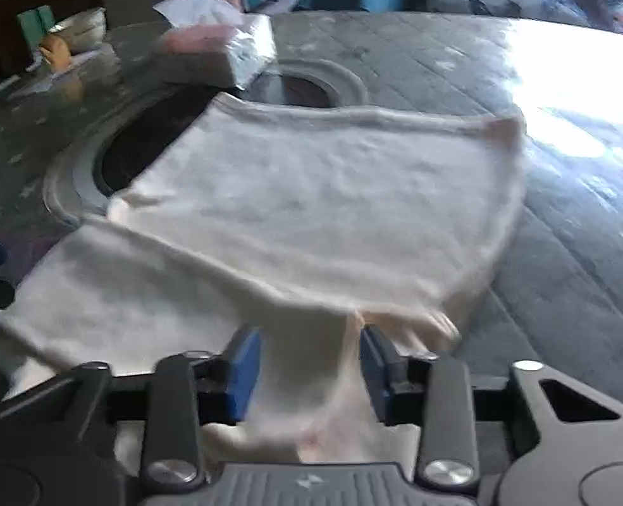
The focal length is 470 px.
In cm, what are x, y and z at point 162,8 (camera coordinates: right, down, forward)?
(-17.4, -28.1, 46.8)

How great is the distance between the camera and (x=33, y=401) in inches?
2.79

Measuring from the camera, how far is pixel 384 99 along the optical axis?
39.7 centimetres

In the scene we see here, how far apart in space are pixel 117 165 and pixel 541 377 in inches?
15.56

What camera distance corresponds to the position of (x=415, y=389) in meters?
0.094

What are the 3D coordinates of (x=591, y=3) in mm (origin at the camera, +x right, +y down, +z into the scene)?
(1049, -909, 1321)

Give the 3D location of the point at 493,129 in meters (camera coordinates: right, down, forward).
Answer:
(0.133, -0.089, 0.314)

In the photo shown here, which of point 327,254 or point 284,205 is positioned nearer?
point 327,254

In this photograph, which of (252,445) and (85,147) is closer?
(252,445)

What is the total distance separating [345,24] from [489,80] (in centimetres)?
25.4

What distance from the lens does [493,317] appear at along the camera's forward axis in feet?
0.703

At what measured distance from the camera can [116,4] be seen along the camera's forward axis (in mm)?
2218

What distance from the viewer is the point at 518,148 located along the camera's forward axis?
29.4 cm

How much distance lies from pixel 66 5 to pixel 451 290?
275.7 cm

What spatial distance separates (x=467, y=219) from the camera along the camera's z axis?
9.81 inches

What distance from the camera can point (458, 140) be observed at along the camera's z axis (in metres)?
0.314

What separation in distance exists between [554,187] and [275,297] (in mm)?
197

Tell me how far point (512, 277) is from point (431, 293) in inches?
1.99

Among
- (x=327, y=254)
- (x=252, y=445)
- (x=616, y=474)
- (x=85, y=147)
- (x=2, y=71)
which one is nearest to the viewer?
(x=616, y=474)

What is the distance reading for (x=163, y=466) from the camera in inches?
2.28

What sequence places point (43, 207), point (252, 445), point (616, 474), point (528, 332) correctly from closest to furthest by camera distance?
point (616, 474)
point (252, 445)
point (528, 332)
point (43, 207)

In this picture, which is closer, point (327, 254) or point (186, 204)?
point (327, 254)

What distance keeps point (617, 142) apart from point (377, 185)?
202mm
